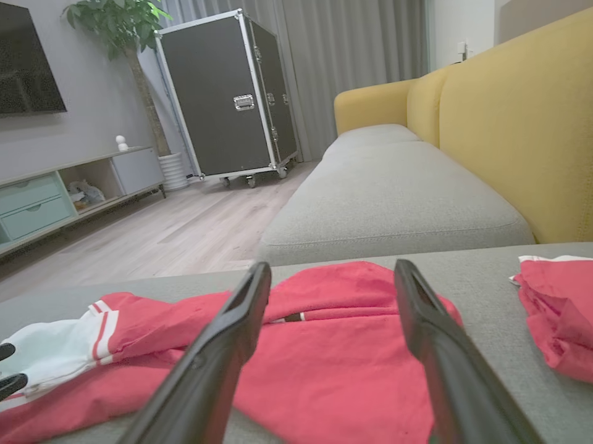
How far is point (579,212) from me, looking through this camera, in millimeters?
449 millimeters

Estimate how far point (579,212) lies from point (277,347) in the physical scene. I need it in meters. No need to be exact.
0.54 meters

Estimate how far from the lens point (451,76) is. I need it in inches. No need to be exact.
49 inches

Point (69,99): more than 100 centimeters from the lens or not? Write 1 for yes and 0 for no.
1

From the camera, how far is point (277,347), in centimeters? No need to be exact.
24 centimeters

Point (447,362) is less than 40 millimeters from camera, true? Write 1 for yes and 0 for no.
0

